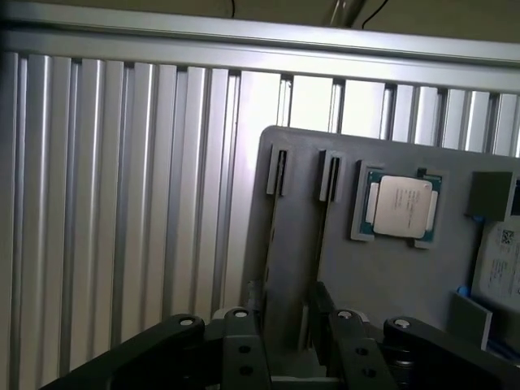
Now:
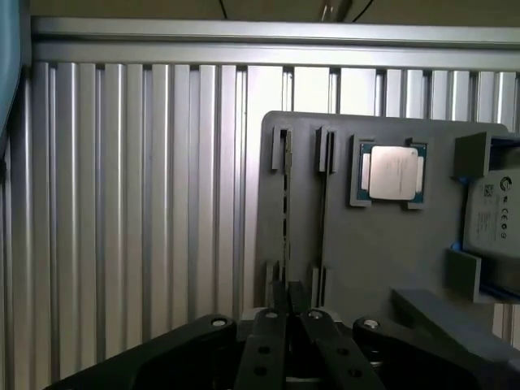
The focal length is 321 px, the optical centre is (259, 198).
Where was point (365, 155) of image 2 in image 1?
[373, 185]
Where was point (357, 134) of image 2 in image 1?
[364, 160]
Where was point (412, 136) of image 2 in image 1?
[426, 167]
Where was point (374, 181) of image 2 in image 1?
[381, 215]
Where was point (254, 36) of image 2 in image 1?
[255, 38]
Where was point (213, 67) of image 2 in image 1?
[202, 69]
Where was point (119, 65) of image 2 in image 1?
[97, 61]
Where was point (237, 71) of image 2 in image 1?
[229, 76]
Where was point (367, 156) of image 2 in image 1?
[375, 186]
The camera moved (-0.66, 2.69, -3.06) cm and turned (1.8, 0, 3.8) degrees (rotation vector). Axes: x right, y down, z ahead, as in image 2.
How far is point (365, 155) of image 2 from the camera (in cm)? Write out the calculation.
Match in image 1: (373, 185)
Lens distortion: small
With the camera's turn undone = (373, 185) rotated by (-1.8, 0, -3.8) degrees = (372, 188)
Disparity in y = 188 − 155 = 33 px
Pixels from centre = 188 − 198 = -10 px
Depth = (focal length × move down − pixels from centre × move ahead) ÷ disparity = (321 × 2.69 − (-10) × (-3.06)) ÷ 33 = (863.49 − 30.6) ÷ 33 = 832.89 ÷ 33 = 25.2 cm
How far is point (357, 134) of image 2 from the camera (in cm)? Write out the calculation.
Match in image 1: (364, 160)
Lens distortion: small
With the camera's turn undone = (364, 160) rotated by (-1.8, 0, -3.8) degrees = (361, 163)
Disparity in y = 163 − 134 = 29 px
Pixels from centre = 163 − 198 = -35 px
Depth = (focal length × move down − pixels from centre × move ahead) ÷ disparity = (321 × 2.69 − (-35) × (-3.06)) ÷ 29 = (863.49 − 107.1) ÷ 29 = 756.39 ÷ 29 = 26.1 cm
